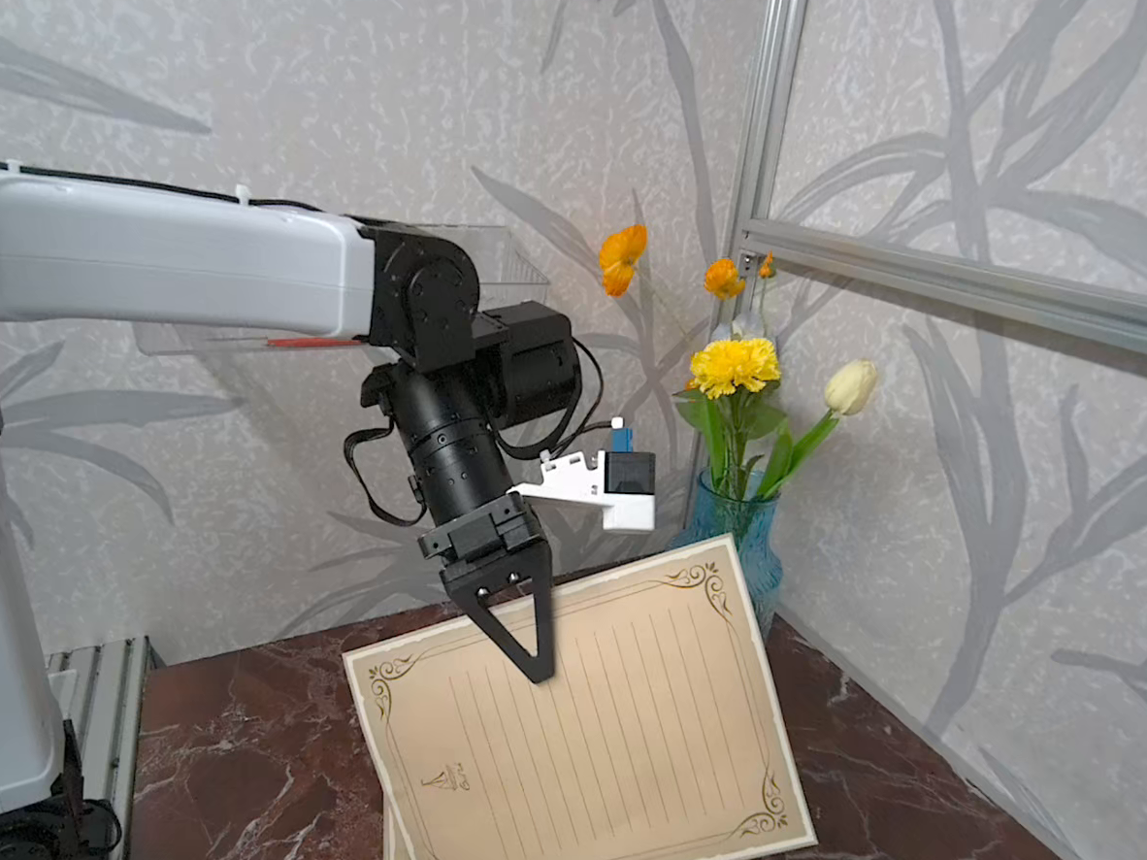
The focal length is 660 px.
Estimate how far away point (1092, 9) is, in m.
0.46
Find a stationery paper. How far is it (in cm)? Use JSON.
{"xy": [615, 777], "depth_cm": 41.2}
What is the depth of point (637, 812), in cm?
41.2
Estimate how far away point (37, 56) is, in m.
0.50
